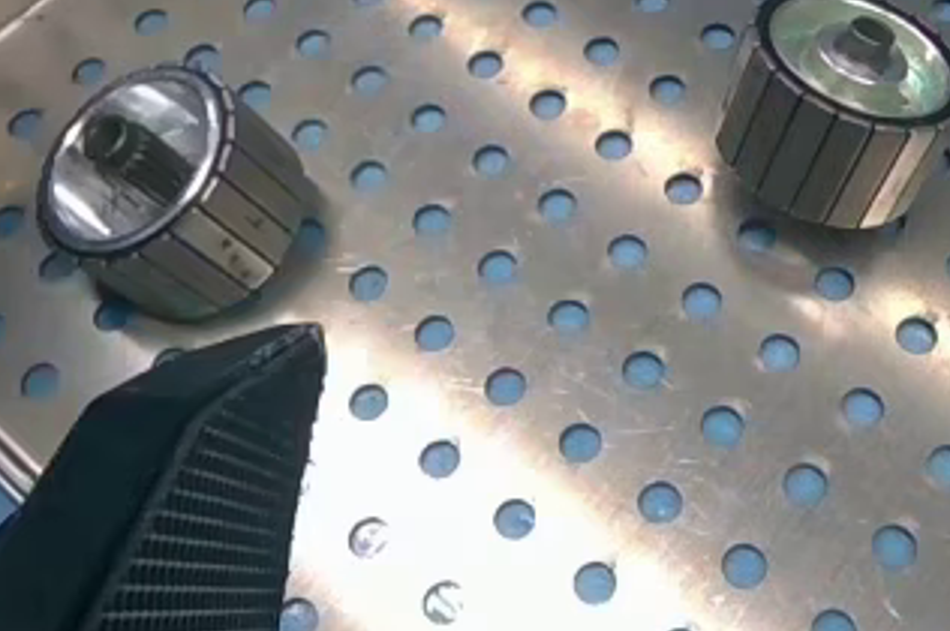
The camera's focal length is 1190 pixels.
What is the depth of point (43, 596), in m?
0.063
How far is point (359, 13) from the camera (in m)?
0.248
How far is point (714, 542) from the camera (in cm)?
19.1
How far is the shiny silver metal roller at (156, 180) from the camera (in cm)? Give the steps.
Real size: about 4.3 cm
Edges: (76, 114), (271, 275)
Size in pixels = sqrt((271 - 76)^2 + (275 - 114)^2) = 253 px
Distance from the camera = focal length * real size / size in pixels = 1190 * 4.3 / 253 = 20.2 cm
